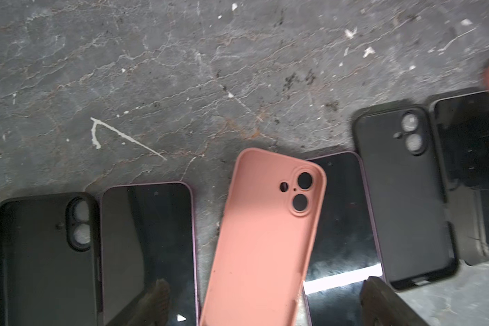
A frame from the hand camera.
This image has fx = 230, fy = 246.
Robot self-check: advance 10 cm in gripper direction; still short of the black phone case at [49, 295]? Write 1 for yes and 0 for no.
0
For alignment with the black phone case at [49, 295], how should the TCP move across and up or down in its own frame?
left by 16.7 cm, then down by 7.9 cm
